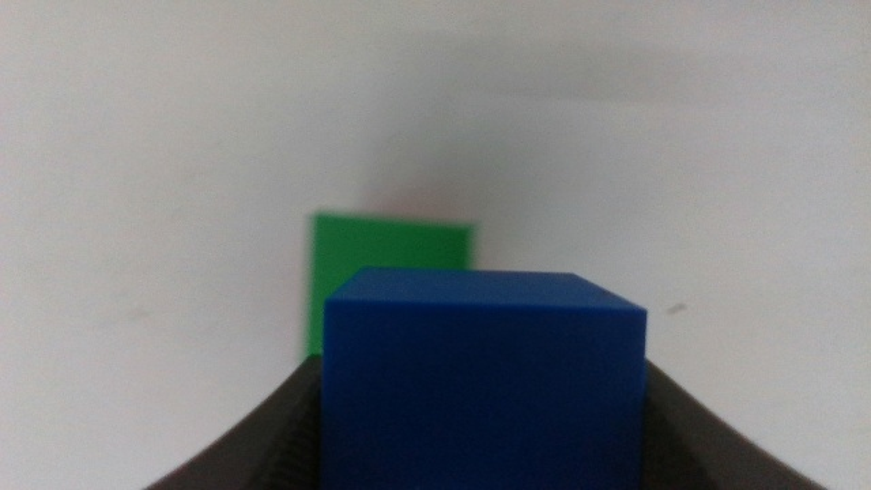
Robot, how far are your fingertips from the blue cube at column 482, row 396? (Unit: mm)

20 mm

